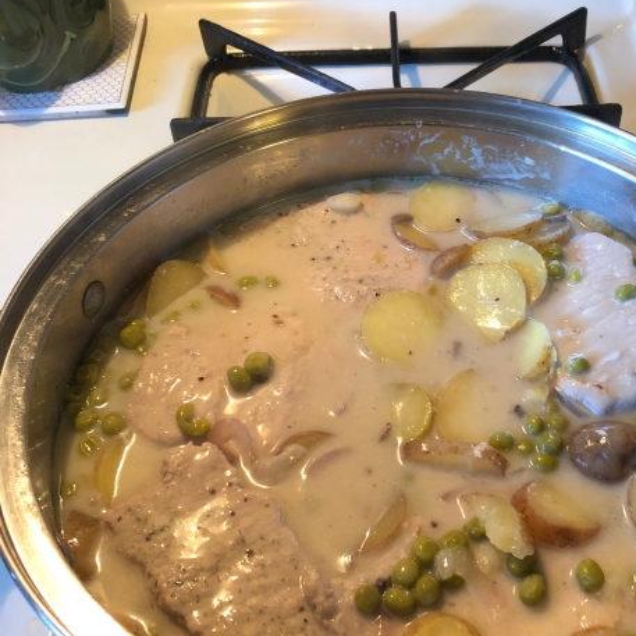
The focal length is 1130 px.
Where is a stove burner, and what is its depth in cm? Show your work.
Pixel: (393, 57)
Edge pixels: (201, 74), (581, 61)
Apparent size = √((581 - 201)² + (74 - 61)²) = 380 px
Actual size ≈ 21.1 cm
Depth = focal length · actual size / apparent size = 1130 · 21.1 / 380 = 62.7 cm
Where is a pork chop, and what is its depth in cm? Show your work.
Pixel: (610, 333)
Edge pixels: (589, 233), (626, 409)
Apparent size = √((626 - 589)² + (409 - 233)²) = 180 px
Actual size ≈ 8.3 cm
Depth = focal length · actual size / apparent size = 1130 · 8.3 / 180 = 52.1 cm
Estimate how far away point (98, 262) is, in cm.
50.2
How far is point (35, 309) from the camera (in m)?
0.47
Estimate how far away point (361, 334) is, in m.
0.53
